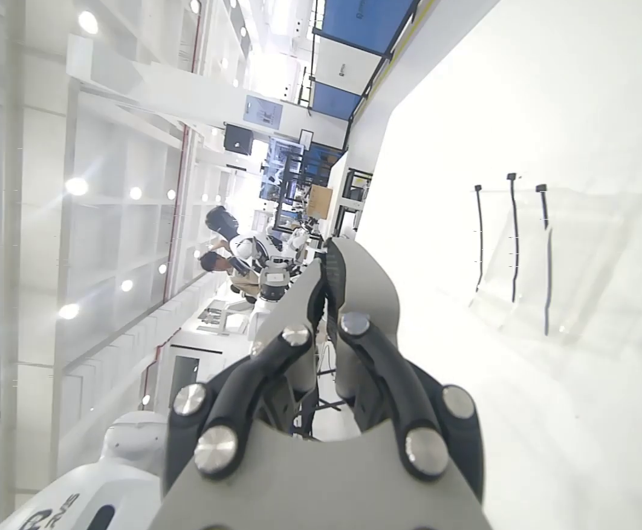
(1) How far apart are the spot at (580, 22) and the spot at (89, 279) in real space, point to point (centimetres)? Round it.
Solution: It comes to 482 centimetres.
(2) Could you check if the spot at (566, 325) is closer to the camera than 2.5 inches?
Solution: No
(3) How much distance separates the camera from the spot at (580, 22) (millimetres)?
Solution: Roughly 183 millimetres.
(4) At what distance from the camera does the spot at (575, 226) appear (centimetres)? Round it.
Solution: Close to 17 centimetres.
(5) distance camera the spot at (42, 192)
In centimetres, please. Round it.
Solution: Looks like 291 centimetres.
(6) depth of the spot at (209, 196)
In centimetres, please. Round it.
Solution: It's roughly 548 centimetres from the lens.
